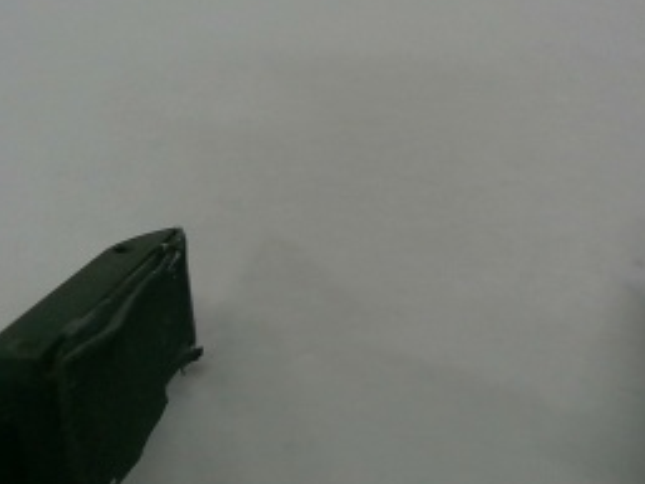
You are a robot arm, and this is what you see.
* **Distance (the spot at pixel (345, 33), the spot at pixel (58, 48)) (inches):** 3.1
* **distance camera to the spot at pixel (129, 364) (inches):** 2.9
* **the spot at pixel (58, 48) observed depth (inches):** 6.1
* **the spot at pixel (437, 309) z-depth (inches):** 4.4
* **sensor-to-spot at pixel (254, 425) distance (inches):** 4.2
